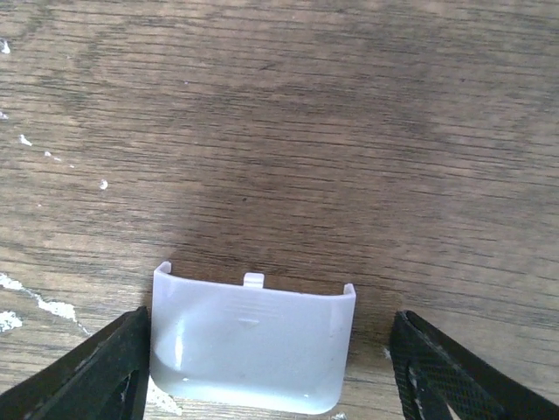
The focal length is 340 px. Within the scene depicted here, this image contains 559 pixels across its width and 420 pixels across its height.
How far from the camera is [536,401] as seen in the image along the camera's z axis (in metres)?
0.054

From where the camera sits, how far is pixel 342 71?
88 mm

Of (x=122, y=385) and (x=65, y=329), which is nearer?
(x=122, y=385)

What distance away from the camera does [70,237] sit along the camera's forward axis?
0.323ft

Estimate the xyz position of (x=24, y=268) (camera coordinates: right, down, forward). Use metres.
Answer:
(-0.075, 0.017, 0.100)

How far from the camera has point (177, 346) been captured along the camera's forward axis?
0.295 ft

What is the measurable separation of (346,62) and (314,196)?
0.117 feet

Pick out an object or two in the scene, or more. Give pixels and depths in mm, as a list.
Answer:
- white cover (251, 351): 88 mm

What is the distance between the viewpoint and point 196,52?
9.0 cm

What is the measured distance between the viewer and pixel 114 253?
0.098 meters

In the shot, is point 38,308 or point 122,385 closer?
point 122,385

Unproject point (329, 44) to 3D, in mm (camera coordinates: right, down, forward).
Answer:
(13, -43, 88)

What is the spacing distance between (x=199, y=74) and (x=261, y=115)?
20 millimetres

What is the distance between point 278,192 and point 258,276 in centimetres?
2.3

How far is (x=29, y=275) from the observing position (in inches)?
3.96

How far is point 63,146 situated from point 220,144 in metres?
0.045

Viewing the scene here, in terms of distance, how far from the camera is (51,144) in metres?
0.095
